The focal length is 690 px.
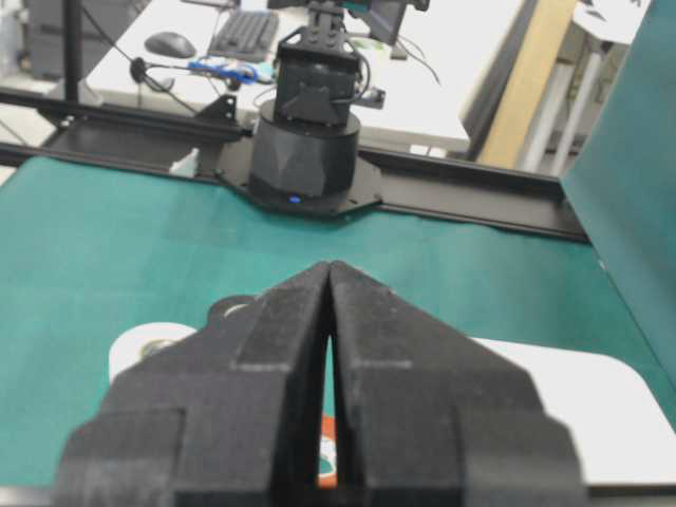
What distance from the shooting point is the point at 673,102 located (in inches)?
29.59

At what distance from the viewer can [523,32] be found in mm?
2412

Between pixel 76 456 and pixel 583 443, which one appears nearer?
pixel 76 456

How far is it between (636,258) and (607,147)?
0.620 ft

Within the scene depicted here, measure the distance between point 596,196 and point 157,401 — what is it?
35.51 inches

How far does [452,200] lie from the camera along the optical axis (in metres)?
0.905

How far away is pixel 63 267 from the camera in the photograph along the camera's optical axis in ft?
1.991

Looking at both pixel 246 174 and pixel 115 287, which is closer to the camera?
pixel 115 287

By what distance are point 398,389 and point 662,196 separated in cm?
75.7

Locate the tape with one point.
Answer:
(227,306)

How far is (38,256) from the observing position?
2.014ft

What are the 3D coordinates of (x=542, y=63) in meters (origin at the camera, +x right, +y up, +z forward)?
(0.739, 0.704, 2.427)

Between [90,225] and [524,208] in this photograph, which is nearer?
[90,225]

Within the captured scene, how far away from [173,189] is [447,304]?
327 millimetres

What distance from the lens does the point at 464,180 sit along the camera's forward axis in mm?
968

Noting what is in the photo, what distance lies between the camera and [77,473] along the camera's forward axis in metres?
0.064

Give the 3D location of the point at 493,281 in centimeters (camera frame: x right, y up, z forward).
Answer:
(17.5, -2.1, 74.9)

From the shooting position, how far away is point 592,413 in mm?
590
